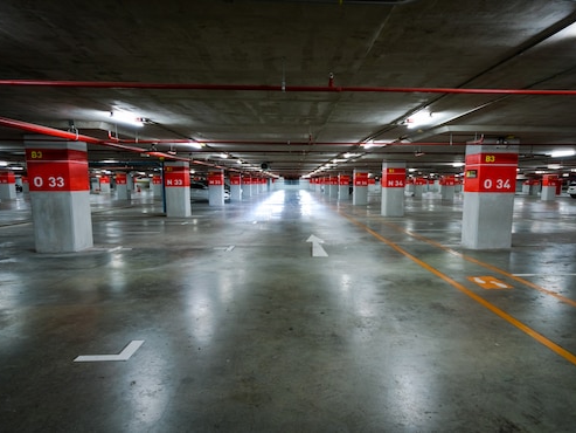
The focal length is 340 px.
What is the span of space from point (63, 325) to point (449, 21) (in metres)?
6.29

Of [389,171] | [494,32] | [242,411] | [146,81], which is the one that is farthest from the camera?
[389,171]

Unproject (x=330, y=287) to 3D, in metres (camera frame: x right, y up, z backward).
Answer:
(0.84, -1.40, -6.63)

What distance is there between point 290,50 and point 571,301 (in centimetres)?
623

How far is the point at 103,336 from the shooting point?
4646 mm

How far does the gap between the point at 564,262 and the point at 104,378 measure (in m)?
10.4

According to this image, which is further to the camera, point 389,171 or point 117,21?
point 389,171

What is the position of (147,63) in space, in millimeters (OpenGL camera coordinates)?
(-1906, 2083, -4677)

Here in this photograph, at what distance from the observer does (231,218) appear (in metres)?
19.6

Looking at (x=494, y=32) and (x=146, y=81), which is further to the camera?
(x=146, y=81)

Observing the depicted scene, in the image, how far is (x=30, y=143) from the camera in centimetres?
995

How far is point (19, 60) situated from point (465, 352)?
22.4ft

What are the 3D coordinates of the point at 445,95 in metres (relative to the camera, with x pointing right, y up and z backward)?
(2.92, 2.23, -6.08)

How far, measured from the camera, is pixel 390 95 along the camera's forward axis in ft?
20.2

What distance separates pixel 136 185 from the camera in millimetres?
73344

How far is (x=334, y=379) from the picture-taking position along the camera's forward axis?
3512 mm

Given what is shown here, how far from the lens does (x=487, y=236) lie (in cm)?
1047

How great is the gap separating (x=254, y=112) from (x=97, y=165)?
21686 mm

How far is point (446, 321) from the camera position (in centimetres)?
493

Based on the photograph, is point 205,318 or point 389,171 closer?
point 205,318

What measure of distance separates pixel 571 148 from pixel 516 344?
550 inches

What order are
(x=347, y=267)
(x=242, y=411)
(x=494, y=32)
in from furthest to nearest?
(x=347, y=267) → (x=494, y=32) → (x=242, y=411)

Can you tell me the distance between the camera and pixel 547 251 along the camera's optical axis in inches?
394
